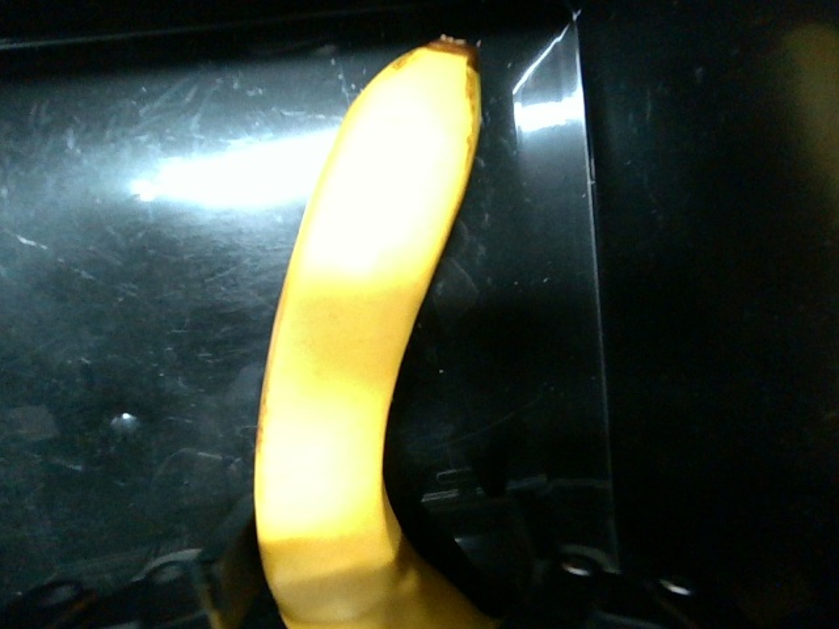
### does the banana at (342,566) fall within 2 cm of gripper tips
No.

